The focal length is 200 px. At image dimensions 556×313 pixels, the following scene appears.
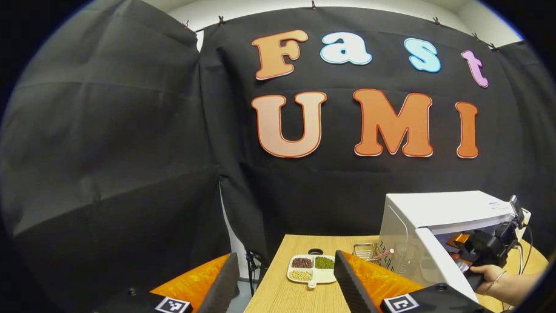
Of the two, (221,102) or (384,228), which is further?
(221,102)

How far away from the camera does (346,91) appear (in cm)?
73.3

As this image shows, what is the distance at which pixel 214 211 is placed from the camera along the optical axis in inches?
34.31

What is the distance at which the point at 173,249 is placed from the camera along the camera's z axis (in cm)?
57.0

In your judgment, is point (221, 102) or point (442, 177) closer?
point (442, 177)

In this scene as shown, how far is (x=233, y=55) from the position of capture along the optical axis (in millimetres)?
894

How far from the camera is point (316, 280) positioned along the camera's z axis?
44.1 centimetres

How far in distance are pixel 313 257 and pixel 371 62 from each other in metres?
0.93

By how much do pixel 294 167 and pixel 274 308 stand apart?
2.047 feet

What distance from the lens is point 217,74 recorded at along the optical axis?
3.085ft

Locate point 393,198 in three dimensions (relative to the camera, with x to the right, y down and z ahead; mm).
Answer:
(349, 135, 497)

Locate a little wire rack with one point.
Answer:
(364, 250)

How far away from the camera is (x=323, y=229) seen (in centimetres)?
82.1

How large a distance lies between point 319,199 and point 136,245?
2.451 ft

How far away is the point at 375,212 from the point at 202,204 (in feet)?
2.52

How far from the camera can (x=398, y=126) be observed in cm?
67.7

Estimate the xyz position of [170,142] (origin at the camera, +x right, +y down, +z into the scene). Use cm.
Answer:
(-43.2, -7.1, 69.8)

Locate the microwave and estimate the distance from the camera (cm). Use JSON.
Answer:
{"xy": [443, 212], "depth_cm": 32.4}

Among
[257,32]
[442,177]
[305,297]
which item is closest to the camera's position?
[305,297]
